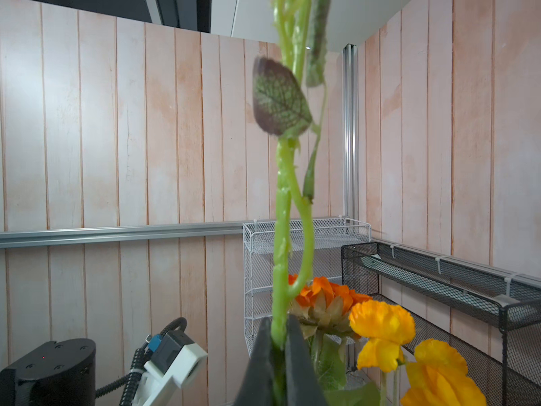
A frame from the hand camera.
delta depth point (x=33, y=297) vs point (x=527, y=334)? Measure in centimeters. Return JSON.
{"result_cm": 18}
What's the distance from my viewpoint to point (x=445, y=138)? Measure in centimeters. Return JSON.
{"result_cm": 46}
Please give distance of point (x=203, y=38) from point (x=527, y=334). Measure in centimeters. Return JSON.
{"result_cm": 90}
